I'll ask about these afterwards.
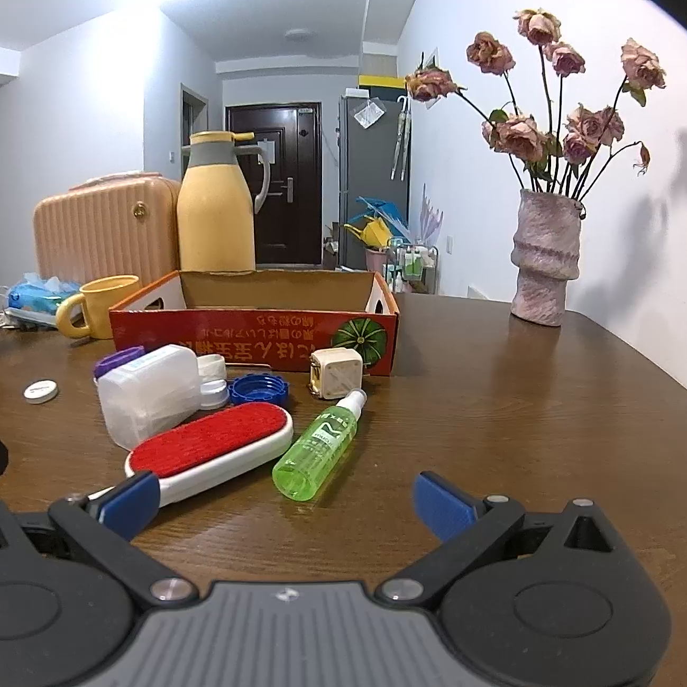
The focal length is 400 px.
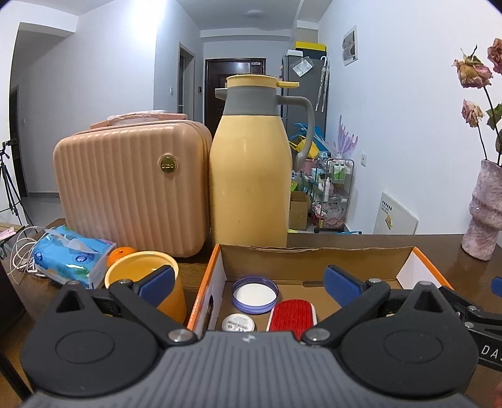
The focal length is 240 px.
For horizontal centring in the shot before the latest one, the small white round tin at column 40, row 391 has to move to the right.
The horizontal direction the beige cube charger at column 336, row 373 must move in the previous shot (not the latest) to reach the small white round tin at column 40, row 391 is left.
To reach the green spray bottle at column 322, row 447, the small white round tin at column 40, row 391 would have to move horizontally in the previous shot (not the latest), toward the right.
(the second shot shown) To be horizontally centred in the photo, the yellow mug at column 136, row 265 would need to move right.
